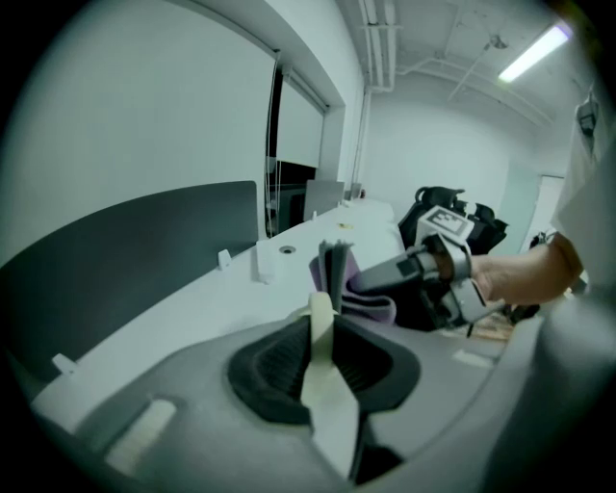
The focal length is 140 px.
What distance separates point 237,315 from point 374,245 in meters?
0.665

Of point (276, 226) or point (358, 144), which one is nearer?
point (276, 226)

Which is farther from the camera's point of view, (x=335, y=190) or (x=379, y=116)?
(x=379, y=116)

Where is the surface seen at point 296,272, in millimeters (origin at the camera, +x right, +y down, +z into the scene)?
(-60, 89, 451)

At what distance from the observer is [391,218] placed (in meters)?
1.360

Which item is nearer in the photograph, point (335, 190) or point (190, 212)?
point (190, 212)

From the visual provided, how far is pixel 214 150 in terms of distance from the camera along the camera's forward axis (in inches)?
17.08

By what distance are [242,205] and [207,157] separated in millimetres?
269

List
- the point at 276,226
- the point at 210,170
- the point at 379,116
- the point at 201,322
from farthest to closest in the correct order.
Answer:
the point at 379,116 → the point at 276,226 → the point at 210,170 → the point at 201,322

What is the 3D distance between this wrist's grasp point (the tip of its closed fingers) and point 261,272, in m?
0.320

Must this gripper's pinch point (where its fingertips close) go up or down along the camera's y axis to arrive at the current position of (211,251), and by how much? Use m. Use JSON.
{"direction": "up", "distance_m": 0.033}

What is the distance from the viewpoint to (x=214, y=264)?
392mm

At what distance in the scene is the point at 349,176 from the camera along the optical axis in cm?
215.2

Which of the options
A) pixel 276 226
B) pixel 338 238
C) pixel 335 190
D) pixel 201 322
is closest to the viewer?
pixel 201 322

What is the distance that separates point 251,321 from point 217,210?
30.1 centimetres

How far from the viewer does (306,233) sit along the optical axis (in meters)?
0.746

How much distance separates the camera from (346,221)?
101.1 centimetres

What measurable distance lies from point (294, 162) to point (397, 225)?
99.3cm

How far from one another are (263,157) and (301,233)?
0.453 m

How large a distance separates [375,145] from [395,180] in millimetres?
712

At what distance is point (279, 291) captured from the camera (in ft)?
1.225

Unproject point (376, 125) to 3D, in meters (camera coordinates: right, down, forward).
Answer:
(1.071, -2.110, 2.031)

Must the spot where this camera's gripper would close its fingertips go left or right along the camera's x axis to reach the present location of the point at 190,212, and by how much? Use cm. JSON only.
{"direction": "left", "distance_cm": 31.2}

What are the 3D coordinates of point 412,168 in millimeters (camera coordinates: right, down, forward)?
(1686, -1332, 2106)

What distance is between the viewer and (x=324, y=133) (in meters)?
1.267

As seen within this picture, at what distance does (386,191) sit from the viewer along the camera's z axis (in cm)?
242.0

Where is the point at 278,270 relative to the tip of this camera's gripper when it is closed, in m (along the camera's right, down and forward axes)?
(-0.127, 0.027, 0.341)
